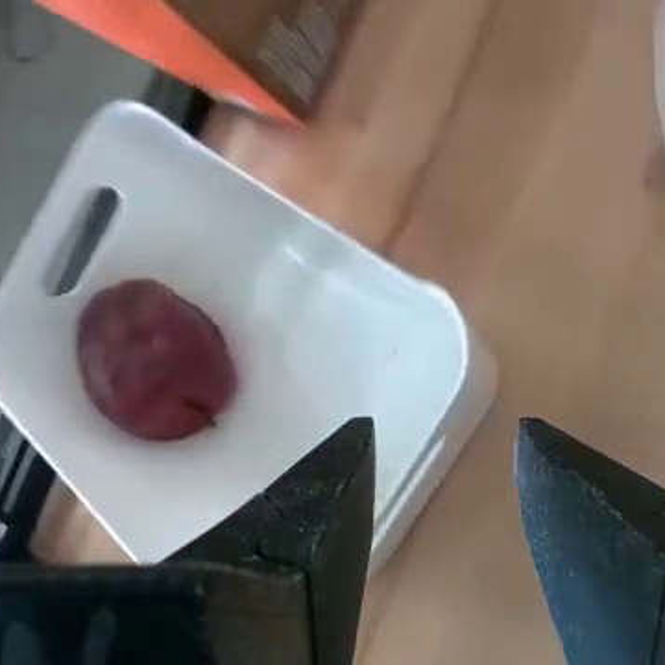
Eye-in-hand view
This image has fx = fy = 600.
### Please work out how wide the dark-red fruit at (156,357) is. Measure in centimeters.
Around 7.7 centimeters

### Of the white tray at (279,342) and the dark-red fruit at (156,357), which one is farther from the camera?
The white tray

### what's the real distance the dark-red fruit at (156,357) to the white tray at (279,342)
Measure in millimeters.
Around 62 millimeters

